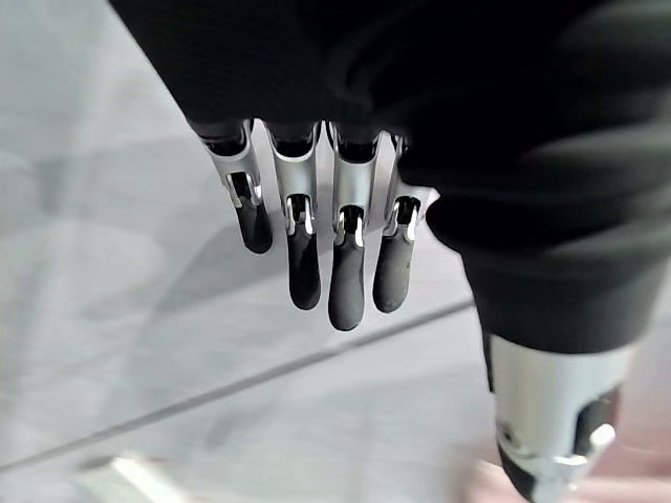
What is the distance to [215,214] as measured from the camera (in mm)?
205

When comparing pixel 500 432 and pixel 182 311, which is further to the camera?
pixel 182 311

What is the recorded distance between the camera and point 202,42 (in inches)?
2.52

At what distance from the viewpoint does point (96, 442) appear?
37.7 cm

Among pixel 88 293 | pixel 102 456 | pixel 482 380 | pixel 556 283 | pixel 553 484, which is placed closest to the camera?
pixel 556 283

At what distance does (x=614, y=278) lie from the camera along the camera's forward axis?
0.064 metres

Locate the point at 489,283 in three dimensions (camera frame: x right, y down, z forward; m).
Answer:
(0.033, 0.003, 0.075)

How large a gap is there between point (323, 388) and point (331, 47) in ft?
0.742

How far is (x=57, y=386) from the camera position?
345 millimetres

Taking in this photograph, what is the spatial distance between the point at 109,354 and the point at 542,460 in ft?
1.099

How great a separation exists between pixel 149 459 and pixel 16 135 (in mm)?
330

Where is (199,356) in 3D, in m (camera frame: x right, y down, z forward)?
(-0.115, 0.070, 0.266)

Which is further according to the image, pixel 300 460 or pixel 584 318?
pixel 300 460

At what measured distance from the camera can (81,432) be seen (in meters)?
0.376

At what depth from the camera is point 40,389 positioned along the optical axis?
1.174ft

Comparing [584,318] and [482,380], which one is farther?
[482,380]

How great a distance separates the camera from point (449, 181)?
6.6 centimetres

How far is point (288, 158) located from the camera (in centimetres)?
13.0

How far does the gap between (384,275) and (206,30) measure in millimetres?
114

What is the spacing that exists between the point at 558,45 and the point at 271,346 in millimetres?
228

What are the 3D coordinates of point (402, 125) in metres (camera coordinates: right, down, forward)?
(0.012, -0.029, 0.066)

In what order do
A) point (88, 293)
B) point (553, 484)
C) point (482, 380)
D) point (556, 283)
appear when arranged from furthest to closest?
point (88, 293) > point (482, 380) > point (553, 484) > point (556, 283)

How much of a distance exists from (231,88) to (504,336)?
8.7cm
